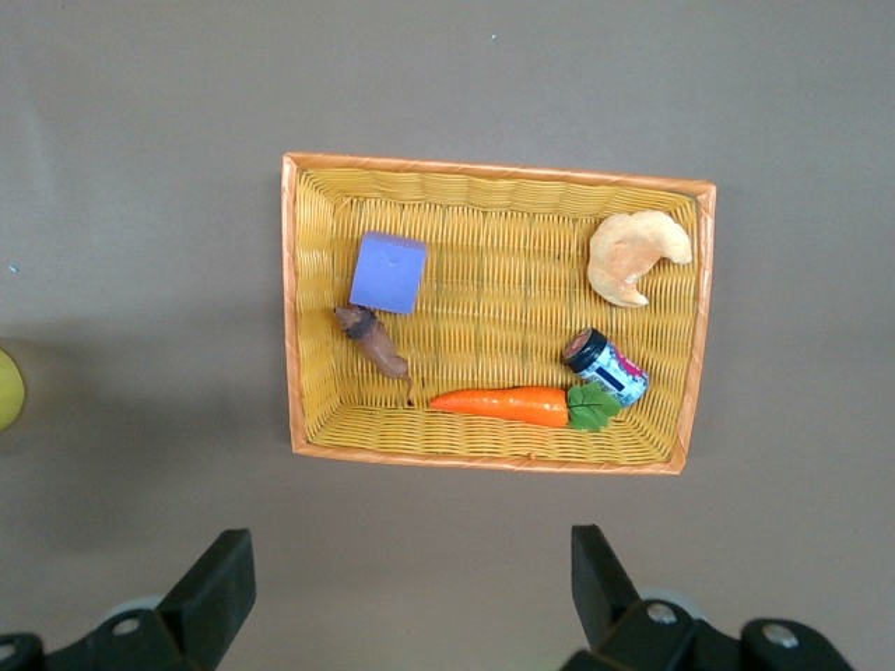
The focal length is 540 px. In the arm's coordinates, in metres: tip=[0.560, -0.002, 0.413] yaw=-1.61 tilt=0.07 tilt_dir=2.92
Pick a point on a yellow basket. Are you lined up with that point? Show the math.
Yellow basket: pixel (508, 297)
Where the gripper would land: (441, 323)
Error right in the picture ≈ 0.069 m
Error up in the picture ≈ 0.028 m
Picture right, in the arm's axes = (cos(yaw), sin(yaw)) = (cos(-1.61), sin(-1.61)) = (-0.039, -0.999)
Picture up, in the arm's axes = (-sin(yaw), cos(yaw)) = (0.999, -0.039)
Move = error right × picture right + error up × picture up = 0.069 × (-0.039, -0.999) + 0.028 × (0.999, -0.039) = (0.025, -0.070) m
Target = tip + move = (0.560, -0.002) + (0.025, -0.070) = (0.585, -0.072) m
Length of the move = √(0.025² + (-0.070)²) = 0.074 m
Lined up (within 0.02 m)? 0.074 ≥ 0.02, so no
